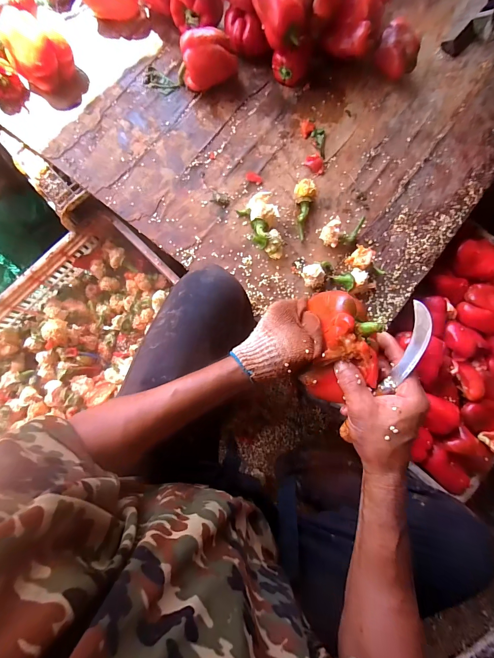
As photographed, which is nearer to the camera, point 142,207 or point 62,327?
point 142,207

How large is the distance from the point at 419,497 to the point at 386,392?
0.26m

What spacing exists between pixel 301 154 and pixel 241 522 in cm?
63.3

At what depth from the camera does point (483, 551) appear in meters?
0.41

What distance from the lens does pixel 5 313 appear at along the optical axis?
2.167 feet

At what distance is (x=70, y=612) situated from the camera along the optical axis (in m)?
0.16

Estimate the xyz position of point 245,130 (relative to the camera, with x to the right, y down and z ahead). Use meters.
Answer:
(-0.003, -0.398, 0.612)

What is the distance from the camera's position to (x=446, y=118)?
625mm

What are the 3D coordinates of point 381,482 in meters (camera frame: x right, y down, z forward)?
(0.134, 0.153, 0.305)

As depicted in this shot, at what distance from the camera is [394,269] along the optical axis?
0.58 metres

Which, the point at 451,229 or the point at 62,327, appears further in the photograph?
the point at 62,327

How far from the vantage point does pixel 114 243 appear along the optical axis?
72.8 cm

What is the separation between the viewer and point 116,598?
0.18 m

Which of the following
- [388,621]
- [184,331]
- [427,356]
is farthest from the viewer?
[427,356]

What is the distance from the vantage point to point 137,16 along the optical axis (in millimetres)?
653

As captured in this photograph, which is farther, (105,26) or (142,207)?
(105,26)

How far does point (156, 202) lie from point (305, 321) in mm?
409

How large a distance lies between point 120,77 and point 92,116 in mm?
105

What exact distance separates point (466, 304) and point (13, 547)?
0.75 metres

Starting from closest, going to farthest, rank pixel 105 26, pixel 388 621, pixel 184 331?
pixel 388 621
pixel 184 331
pixel 105 26

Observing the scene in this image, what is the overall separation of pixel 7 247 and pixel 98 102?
42.5 cm

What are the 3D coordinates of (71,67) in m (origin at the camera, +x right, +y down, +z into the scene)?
(-0.348, -0.519, 0.605)

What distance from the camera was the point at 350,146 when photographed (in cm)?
61.0
